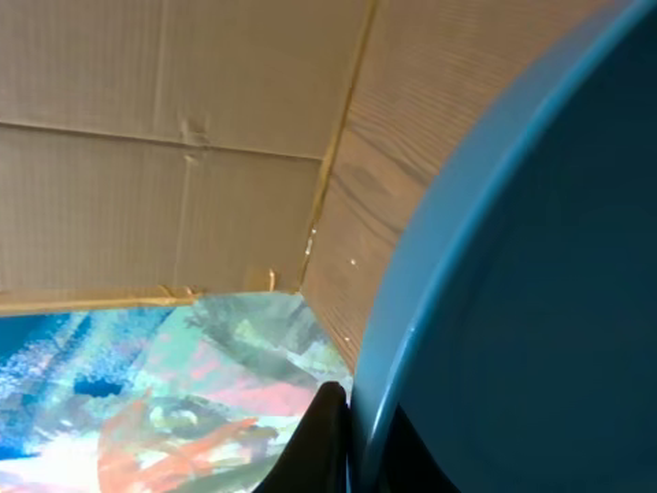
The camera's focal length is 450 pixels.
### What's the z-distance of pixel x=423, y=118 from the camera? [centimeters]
Depth: 43.6 centimeters.

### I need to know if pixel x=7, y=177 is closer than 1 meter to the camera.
Yes

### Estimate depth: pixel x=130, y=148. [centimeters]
49.4 centimeters or so.

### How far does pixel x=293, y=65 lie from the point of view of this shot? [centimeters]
52.4 centimeters from the camera.

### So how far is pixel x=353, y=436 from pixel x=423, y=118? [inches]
Around 16.0 inches.

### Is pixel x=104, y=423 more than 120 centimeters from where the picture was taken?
No

